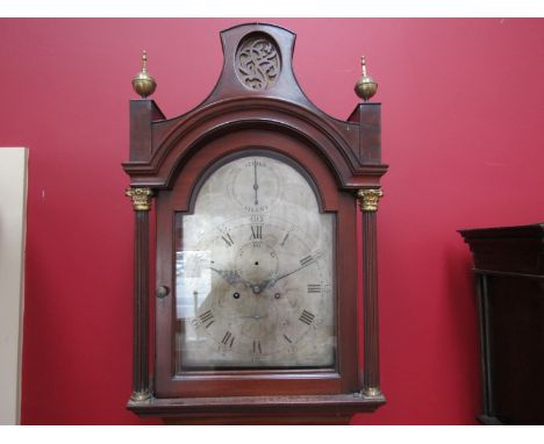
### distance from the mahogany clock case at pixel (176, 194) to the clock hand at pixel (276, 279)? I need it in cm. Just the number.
25.2

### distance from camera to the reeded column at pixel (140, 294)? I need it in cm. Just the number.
110.4

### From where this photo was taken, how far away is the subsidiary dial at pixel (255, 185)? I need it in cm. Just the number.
115.2

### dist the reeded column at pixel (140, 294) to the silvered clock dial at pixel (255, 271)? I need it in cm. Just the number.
22.1

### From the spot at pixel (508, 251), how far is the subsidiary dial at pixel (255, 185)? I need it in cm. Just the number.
55.1

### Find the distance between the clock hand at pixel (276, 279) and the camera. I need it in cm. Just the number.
114.5

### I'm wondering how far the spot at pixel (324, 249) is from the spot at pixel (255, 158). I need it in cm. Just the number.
22.3

